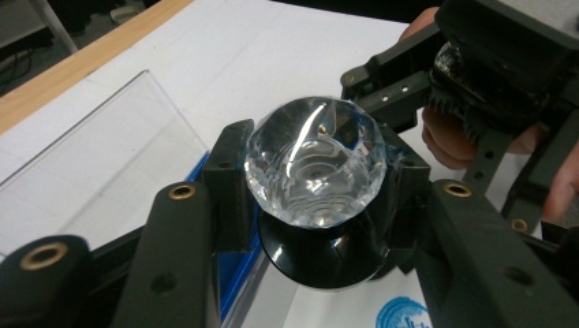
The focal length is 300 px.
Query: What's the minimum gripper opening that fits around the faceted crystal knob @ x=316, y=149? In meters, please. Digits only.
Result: 0.041
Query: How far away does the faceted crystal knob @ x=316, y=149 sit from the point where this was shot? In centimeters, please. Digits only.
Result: 9.3
